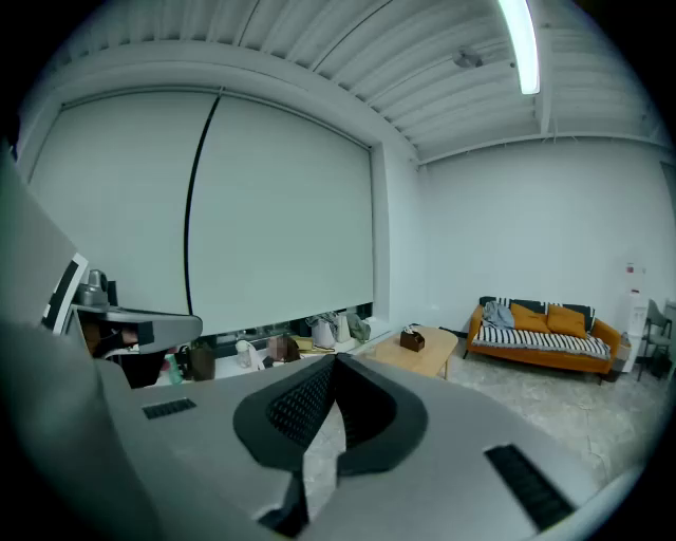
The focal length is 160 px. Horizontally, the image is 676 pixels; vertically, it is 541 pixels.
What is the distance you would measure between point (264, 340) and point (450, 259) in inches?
101.90

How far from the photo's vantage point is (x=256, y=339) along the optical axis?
137.6 centimetres

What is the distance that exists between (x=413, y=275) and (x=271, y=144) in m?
2.153

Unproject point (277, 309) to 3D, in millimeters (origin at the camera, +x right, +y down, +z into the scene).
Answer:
(-476, 292, 1172)

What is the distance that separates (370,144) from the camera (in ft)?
5.523

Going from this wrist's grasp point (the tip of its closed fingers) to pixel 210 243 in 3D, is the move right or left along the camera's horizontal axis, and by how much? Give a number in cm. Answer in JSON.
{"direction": "left", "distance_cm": 82.7}

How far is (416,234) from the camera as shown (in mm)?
2086

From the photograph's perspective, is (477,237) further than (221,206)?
Yes

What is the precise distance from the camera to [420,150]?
203.9 centimetres

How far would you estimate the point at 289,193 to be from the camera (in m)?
1.180

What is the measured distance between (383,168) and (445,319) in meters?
2.298

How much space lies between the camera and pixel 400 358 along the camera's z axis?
95.0 cm

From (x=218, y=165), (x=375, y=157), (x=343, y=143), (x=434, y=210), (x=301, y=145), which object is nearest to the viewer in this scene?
(x=218, y=165)

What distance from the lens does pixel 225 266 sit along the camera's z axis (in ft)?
3.068

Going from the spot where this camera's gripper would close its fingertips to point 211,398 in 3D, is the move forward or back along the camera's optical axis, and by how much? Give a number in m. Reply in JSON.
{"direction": "back", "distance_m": 0.059}

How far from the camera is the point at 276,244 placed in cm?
114.5

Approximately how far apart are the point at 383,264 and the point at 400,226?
0.528m

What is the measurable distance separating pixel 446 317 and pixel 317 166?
263.2 cm

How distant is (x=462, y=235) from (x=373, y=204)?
53.76 inches

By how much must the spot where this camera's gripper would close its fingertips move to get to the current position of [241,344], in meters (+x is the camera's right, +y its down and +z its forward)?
(-0.644, 0.440, 0.808)

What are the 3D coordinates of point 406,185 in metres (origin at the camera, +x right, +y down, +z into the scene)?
(0.910, -1.163, 1.911)

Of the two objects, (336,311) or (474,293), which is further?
(474,293)

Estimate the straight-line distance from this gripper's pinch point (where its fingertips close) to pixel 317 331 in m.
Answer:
1.269

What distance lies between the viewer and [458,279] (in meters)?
1.977

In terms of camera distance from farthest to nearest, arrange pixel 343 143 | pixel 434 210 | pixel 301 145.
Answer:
pixel 434 210 > pixel 343 143 > pixel 301 145

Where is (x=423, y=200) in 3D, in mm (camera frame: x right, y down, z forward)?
(1344, -1136, 2251)

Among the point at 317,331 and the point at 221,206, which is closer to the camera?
the point at 221,206
